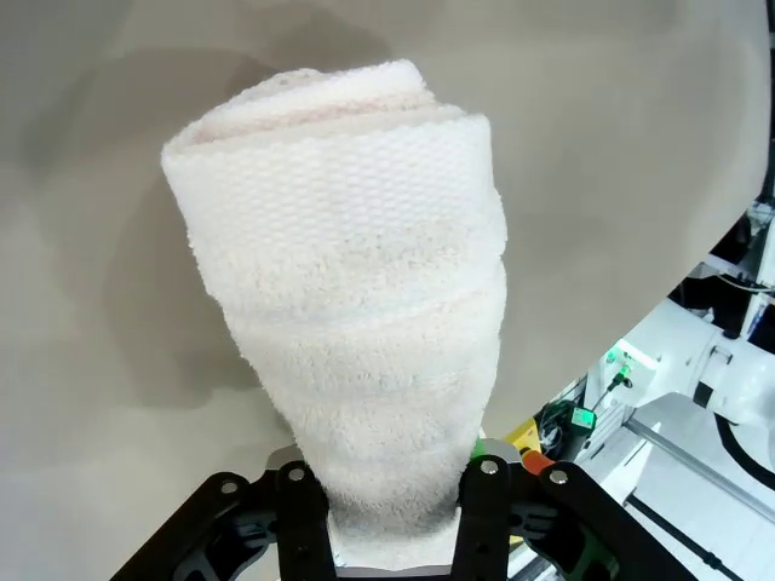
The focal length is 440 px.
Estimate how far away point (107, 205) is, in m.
0.105
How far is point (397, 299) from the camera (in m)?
0.077
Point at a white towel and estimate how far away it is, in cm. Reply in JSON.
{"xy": [337, 196], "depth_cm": 6.7}
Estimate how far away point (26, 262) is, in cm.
9.6
